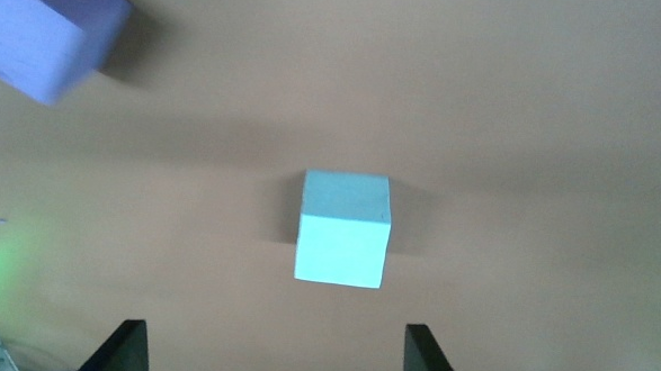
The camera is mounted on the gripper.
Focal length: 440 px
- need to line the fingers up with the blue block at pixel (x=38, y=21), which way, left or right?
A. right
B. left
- B. left
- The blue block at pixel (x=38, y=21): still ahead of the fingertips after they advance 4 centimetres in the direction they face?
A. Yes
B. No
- A. Yes
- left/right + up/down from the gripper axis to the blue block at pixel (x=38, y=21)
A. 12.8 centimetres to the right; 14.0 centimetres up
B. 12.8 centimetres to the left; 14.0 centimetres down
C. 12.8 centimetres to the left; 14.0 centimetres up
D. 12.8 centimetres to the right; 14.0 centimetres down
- C. 12.8 centimetres to the left; 14.0 centimetres up
